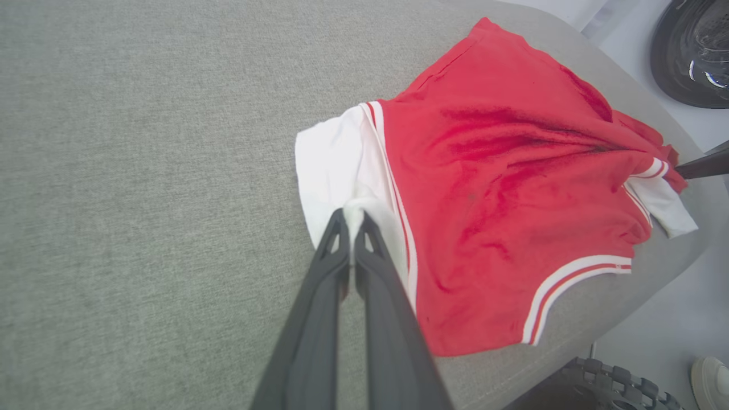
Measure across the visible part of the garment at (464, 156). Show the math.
True span ≈ 21.1 cm
Endpoints: (412, 83), (562, 292)
Apparent span = √((562 − 412)² + (292 − 83)²) = 257 px
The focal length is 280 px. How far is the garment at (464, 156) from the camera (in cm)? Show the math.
Depth = focal length × true span ÷ apparent span = 280 × 21.1 ÷ 257 = 23.0 cm
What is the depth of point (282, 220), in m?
0.170
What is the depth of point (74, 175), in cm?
15.0
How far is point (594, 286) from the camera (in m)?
0.230
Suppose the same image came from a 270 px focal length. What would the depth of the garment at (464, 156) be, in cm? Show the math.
Depth = focal length × true span ÷ apparent span = 270 × 21.1 ÷ 257 = 22.2 cm
